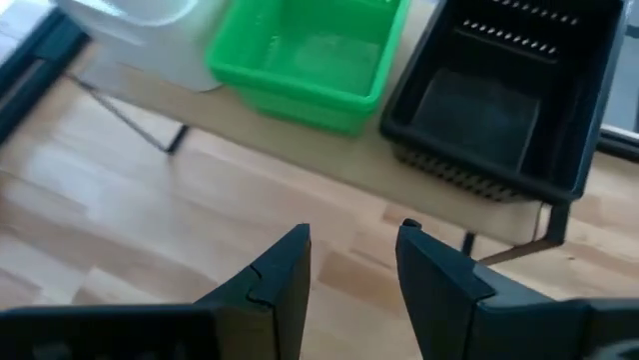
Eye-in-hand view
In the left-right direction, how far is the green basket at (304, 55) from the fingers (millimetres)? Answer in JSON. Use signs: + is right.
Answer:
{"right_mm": -30}
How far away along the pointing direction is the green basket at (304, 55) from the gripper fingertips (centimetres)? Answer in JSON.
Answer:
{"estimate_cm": 21.2}
